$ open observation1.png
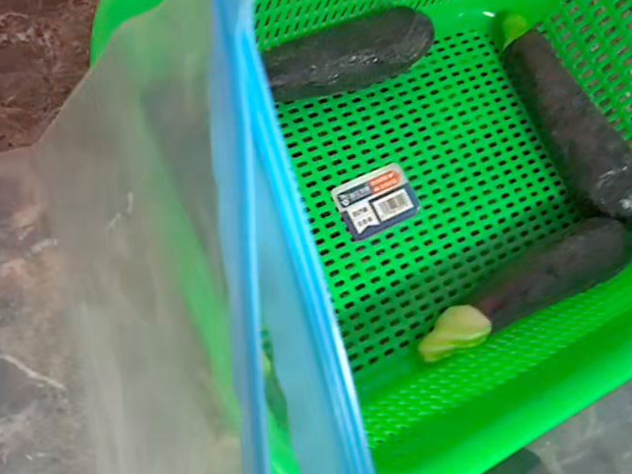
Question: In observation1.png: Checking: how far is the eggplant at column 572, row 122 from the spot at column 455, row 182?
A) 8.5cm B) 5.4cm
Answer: A

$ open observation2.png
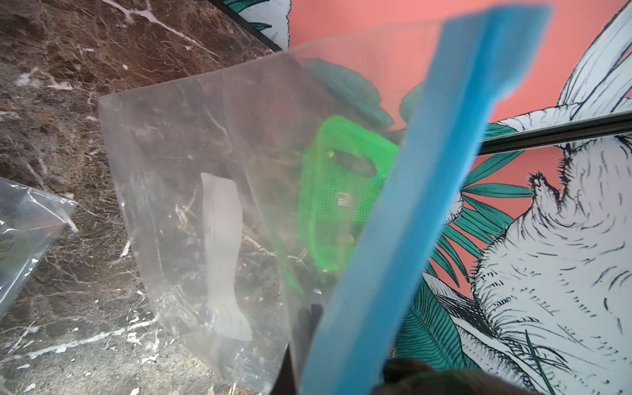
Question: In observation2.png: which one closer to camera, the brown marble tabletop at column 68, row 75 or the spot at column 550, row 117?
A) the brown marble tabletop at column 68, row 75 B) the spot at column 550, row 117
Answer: A

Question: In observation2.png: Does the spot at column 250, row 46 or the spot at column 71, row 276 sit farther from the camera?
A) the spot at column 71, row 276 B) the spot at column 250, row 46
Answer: B

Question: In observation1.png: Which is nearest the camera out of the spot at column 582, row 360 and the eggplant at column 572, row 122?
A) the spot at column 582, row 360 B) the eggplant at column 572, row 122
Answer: A

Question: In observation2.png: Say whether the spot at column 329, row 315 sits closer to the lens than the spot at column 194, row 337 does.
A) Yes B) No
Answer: A

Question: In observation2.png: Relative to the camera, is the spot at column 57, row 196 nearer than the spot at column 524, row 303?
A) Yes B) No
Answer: A

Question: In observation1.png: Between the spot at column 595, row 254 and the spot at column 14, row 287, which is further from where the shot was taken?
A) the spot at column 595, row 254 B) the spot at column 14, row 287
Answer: A

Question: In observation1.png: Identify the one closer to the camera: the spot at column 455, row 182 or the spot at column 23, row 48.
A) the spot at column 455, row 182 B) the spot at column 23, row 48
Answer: B

